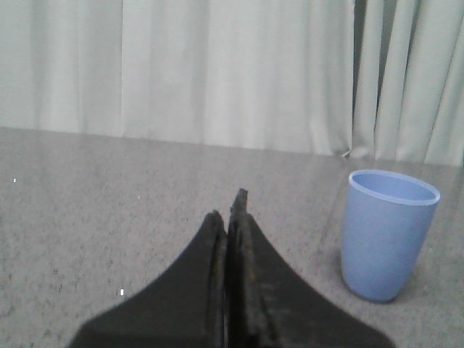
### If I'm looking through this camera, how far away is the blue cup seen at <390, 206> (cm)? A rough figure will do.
roughly 30 centimeters

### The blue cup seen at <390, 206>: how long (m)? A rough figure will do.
roughly 0.13 meters

